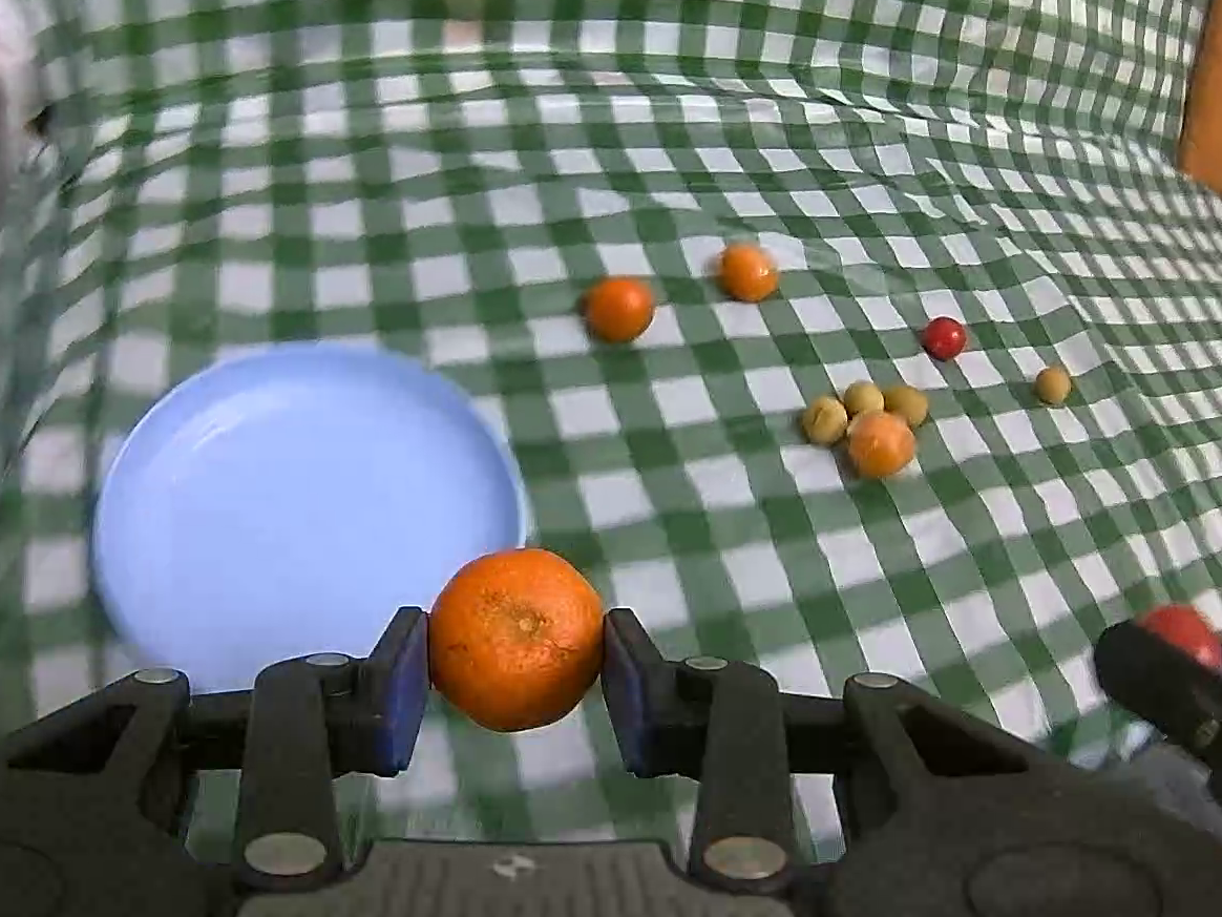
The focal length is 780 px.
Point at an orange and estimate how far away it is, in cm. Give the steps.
Pixel: (515, 625)
Endpoints: (513, 551), (517, 730)
Size in pixels = √((517 - 513)² + (730 - 551)²) = 179 px
Real size ≈ 3.2 cm
Depth = focal length · real size / size in pixels = 780 · 3.2 / 179 = 13.9 cm
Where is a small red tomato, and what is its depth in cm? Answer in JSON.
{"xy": [941, 336], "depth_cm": 47.3}
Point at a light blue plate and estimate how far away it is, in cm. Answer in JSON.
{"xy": [299, 492], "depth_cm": 36.1}
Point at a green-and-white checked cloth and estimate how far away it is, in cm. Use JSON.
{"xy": [411, 37], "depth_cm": 59.0}
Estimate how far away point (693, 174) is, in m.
0.562
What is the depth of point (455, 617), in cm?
13.2
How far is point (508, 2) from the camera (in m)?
0.585
